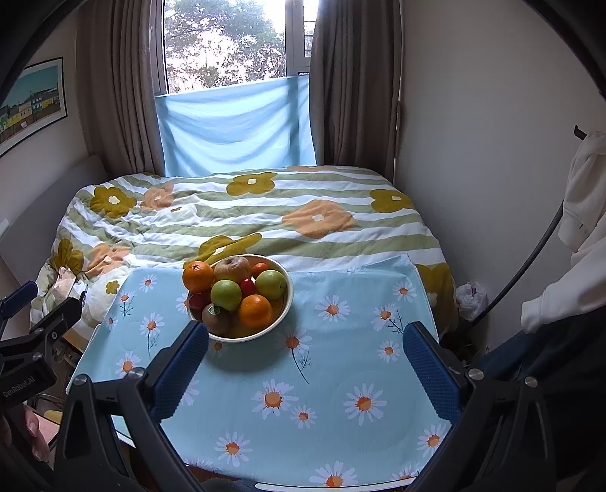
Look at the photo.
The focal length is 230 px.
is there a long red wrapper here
No

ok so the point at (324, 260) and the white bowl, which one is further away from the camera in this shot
The point at (324, 260)

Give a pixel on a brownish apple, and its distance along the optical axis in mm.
(231, 268), 399 mm

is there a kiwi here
Yes

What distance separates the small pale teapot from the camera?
I don't see any small pale teapot in this image.

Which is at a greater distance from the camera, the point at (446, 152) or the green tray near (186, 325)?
I can't see the green tray here.

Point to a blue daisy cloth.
(340, 377)

